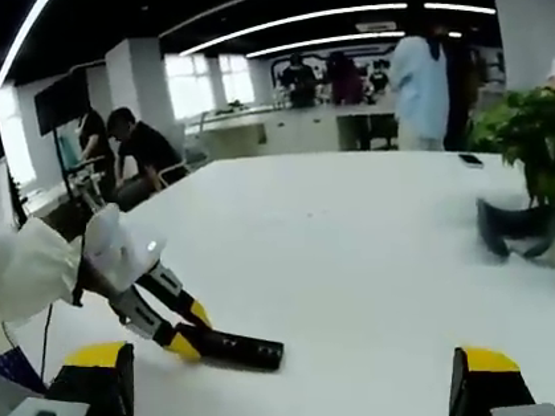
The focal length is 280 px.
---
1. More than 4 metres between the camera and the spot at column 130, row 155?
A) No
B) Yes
A)
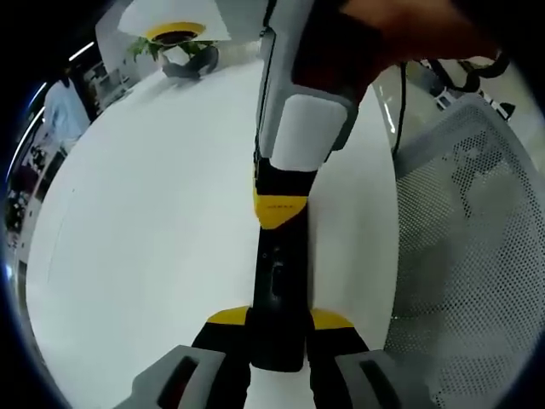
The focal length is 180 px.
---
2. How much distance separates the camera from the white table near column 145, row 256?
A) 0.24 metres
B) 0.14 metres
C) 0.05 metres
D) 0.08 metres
B)
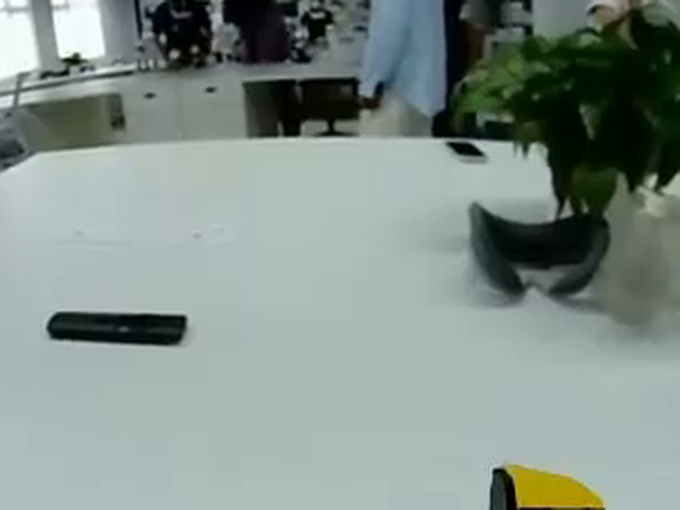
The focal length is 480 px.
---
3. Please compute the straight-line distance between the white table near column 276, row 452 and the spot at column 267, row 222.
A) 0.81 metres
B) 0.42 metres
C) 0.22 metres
B)
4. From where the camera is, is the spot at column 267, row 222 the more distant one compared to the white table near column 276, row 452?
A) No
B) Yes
B)
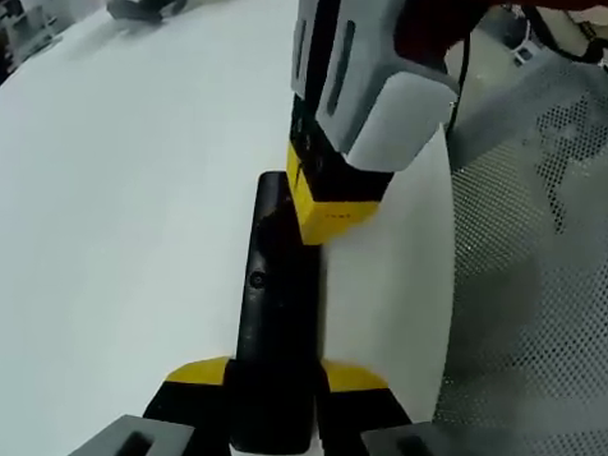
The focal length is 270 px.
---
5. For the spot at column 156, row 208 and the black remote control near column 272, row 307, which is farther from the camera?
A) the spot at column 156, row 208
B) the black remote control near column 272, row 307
A)
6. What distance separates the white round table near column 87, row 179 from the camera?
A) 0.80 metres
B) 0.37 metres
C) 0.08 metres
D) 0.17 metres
D)
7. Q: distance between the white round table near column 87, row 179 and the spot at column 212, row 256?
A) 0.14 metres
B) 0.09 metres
A)
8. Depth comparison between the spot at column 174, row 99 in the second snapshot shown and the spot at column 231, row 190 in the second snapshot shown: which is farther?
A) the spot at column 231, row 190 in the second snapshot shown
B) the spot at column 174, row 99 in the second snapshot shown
B)
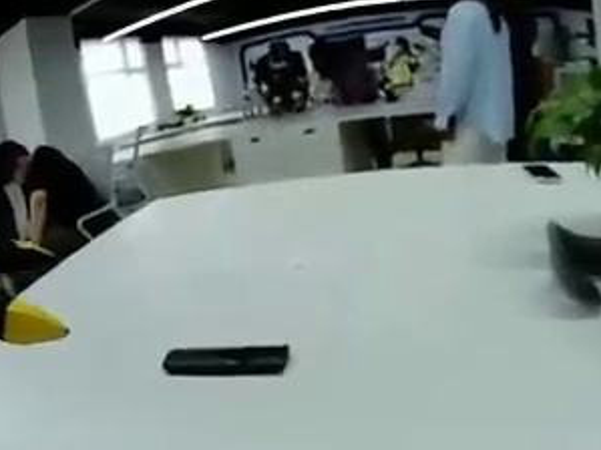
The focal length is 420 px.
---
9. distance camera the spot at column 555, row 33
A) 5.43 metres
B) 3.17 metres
B)
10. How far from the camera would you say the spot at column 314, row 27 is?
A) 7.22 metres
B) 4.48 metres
B)
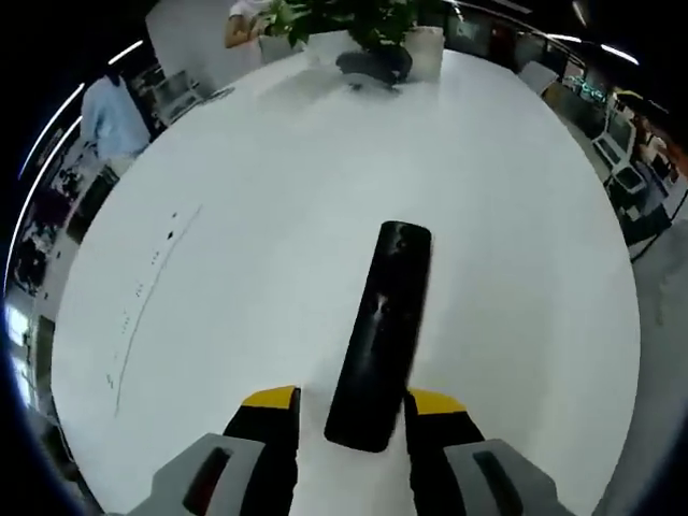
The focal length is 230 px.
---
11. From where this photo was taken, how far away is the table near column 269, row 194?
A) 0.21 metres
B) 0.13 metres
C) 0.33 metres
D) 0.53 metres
A)
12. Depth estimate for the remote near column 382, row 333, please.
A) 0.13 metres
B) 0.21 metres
A)
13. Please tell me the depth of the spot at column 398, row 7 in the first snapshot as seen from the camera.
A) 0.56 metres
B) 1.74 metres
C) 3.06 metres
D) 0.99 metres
C)
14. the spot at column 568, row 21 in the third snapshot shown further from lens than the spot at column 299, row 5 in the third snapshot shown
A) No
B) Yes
A)
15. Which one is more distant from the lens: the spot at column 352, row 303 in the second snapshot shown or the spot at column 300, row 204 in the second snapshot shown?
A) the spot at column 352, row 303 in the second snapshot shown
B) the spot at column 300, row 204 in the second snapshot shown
A)
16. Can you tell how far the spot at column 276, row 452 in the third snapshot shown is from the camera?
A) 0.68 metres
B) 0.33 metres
B)
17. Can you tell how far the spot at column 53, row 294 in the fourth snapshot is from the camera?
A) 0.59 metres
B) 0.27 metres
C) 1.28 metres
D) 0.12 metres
D)
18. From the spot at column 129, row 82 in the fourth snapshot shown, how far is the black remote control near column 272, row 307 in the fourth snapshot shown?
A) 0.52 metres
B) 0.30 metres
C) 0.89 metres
B)
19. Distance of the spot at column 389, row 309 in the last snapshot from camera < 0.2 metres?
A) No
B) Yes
B)
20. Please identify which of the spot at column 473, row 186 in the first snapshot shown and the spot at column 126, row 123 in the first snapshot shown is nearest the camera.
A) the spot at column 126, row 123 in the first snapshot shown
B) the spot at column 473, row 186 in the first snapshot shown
B)
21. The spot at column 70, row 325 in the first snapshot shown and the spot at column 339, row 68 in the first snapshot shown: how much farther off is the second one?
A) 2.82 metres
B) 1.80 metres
A)
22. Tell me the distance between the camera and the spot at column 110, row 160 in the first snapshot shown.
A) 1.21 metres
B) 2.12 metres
B)
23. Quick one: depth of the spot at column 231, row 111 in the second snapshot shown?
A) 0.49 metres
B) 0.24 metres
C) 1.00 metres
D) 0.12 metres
B)
